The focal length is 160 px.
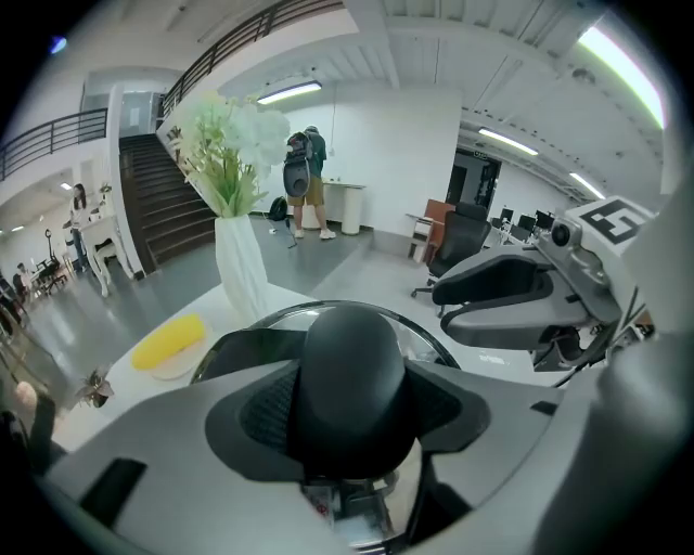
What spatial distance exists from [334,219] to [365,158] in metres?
1.176

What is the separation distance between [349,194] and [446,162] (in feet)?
5.046

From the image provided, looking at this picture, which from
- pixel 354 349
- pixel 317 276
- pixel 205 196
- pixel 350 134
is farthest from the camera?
pixel 350 134

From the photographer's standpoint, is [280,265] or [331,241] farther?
[331,241]

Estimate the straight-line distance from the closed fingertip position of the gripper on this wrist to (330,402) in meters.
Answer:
0.044

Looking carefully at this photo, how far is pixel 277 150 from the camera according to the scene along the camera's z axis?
129 millimetres

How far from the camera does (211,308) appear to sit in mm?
319

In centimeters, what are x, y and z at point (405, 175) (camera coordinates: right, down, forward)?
(85.8, -160.6, 218.6)

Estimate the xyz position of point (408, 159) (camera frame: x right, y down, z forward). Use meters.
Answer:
(0.893, -1.810, 2.065)

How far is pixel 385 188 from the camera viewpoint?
2.375 meters

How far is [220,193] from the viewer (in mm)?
148

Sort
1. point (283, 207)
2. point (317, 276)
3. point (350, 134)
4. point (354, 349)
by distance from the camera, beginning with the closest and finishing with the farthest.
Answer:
point (354, 349)
point (317, 276)
point (350, 134)
point (283, 207)

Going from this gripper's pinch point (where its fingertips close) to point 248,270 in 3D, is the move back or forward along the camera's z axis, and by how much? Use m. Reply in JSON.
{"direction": "forward", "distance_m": 0.107}

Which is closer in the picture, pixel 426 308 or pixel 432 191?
pixel 426 308

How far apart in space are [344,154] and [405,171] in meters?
1.025

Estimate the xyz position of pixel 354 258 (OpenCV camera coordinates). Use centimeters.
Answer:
(6.4, -26.2, 199.9)

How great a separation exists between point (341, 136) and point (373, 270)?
2.271 metres

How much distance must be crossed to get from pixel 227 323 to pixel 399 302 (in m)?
1.520

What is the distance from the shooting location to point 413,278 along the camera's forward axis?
202.4 cm

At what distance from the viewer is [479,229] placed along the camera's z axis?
1.398 m

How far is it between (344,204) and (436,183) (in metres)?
1.441

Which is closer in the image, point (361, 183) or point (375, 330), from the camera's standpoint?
point (375, 330)

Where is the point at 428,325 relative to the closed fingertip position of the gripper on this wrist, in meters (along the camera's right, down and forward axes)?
(0.719, 0.366, 1.267)

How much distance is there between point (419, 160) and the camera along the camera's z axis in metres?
2.021

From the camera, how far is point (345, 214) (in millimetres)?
2382

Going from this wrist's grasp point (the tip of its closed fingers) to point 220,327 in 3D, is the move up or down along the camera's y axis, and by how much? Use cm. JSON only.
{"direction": "down", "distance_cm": 4.5}

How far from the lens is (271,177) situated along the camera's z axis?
2864mm
